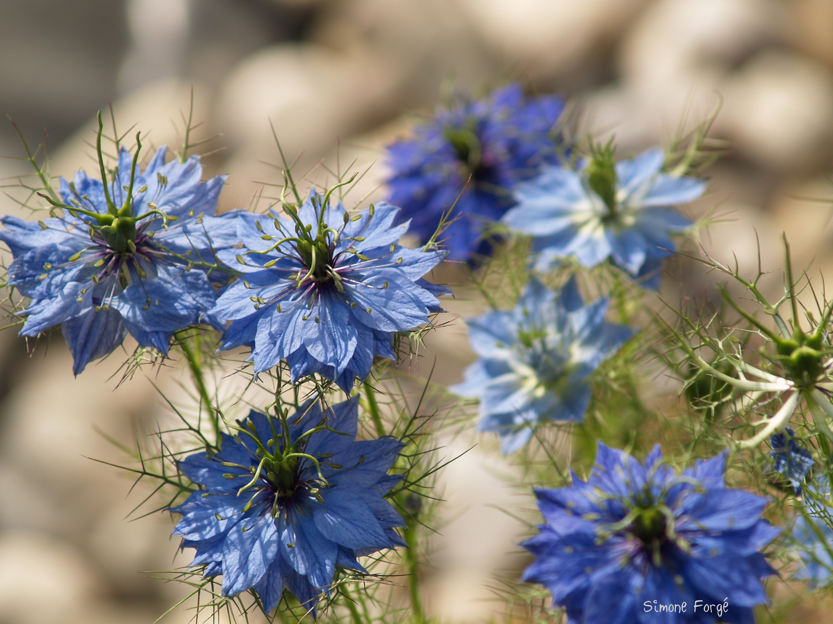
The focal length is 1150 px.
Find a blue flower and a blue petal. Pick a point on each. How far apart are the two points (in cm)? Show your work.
Blue flower: pixel (324, 289), depth: about 19.9 cm
Blue petal: pixel (248, 553), depth: about 19.3 cm
Difference in the image plane: about 4.6 cm
Depth difference = 19.9 - 19.3 = 0.6 cm
Distance = sqrt(difference in the image plane^2 + depth difference^2) = sqrt(4.6^2 + 0.6^2) = 4.6 cm
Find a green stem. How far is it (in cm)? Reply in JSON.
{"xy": [199, 377], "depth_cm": 21.8}
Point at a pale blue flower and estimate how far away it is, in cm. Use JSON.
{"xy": [605, 214], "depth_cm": 25.1}
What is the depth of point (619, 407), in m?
0.273
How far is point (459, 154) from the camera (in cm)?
29.0
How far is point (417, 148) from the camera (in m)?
0.298
